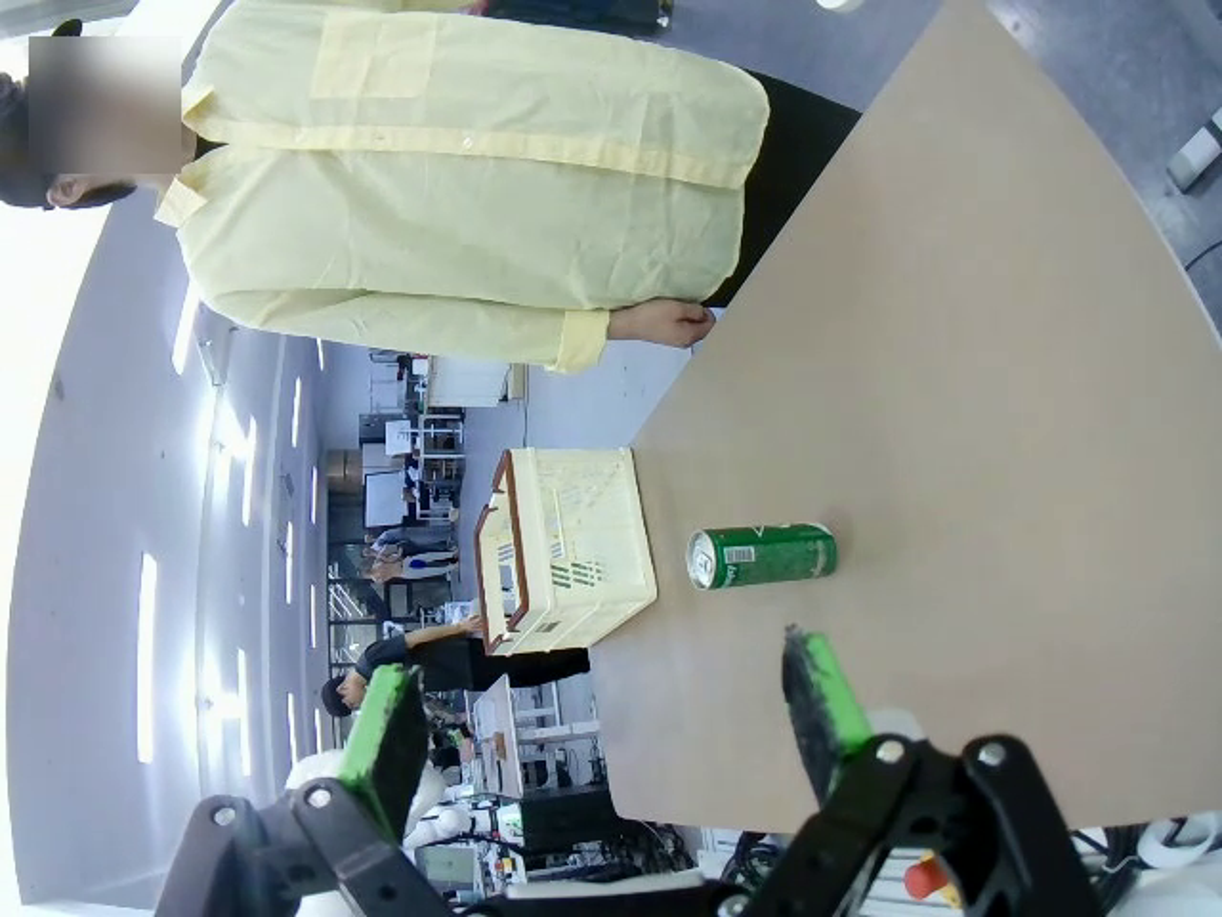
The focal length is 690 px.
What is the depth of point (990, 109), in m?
0.40
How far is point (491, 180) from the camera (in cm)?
68.4
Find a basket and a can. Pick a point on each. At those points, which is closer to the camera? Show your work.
Basket: pixel (564, 543), depth ≈ 98.5 cm
Can: pixel (758, 556), depth ≈ 57.3 cm
Depths: 57.3 < 98.5
Answer: can
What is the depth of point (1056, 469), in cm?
38.4
